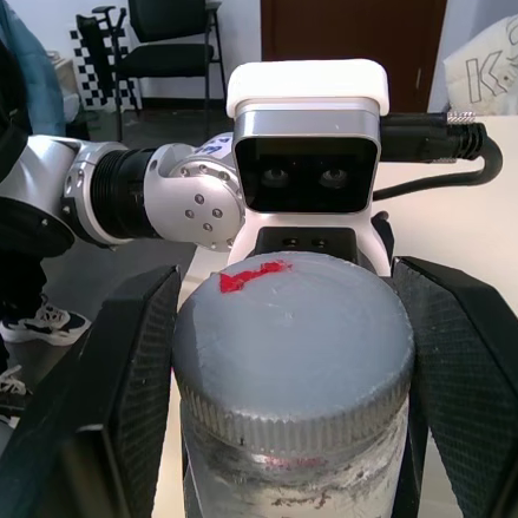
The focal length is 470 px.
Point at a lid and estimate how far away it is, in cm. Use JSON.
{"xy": [295, 347], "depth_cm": 8.3}
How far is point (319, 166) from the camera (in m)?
0.15
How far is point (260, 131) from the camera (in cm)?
13.8
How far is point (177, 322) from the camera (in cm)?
9.1
